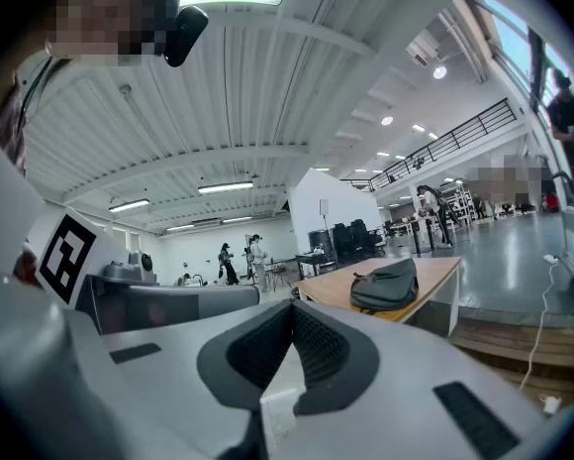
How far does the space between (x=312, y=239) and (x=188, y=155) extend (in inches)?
133.16

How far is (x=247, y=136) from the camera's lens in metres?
2.17

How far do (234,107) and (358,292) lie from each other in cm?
236.1

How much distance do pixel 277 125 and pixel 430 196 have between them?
348.6 cm

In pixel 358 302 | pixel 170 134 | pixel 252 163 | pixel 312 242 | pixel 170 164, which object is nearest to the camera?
pixel 358 302

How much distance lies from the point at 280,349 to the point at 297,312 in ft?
0.10

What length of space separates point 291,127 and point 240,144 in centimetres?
89.9

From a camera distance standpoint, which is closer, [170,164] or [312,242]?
[170,164]

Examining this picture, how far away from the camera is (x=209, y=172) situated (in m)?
2.90

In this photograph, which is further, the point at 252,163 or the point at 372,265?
the point at 252,163

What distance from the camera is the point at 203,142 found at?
2030 millimetres

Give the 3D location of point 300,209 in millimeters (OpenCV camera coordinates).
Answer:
(373, -571, 4131)

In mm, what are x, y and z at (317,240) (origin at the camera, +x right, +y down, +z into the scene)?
(825, 285, 4011)

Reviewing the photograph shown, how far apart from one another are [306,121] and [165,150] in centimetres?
233.1

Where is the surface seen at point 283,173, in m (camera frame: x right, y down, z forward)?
(-0.095, -1.448, 3.718)

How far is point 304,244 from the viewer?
157.50 inches

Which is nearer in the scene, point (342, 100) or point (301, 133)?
point (342, 100)

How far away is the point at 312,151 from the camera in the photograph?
100.94 inches

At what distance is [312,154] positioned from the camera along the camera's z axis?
2622 mm

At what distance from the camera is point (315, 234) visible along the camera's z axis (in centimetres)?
403.1

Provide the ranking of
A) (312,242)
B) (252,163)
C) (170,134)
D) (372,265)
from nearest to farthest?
(372,265)
(170,134)
(252,163)
(312,242)

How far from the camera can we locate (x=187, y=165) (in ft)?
7.12

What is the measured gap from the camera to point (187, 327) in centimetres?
5.8
